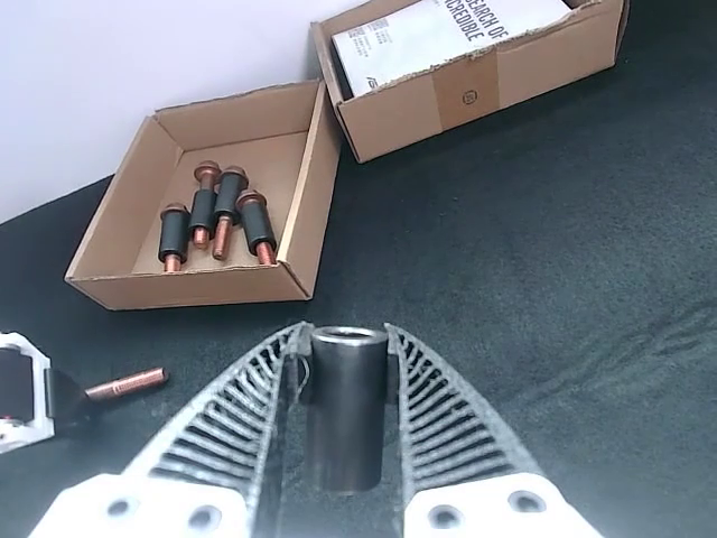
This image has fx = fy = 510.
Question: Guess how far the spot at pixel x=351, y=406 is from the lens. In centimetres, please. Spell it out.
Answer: twelve centimetres

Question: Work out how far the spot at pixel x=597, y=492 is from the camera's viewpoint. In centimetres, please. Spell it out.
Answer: twenty-one centimetres

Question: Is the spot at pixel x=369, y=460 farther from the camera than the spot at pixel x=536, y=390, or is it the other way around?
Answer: the spot at pixel x=536, y=390

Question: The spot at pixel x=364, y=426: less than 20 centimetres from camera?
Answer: yes

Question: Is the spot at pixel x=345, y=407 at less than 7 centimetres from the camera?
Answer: no

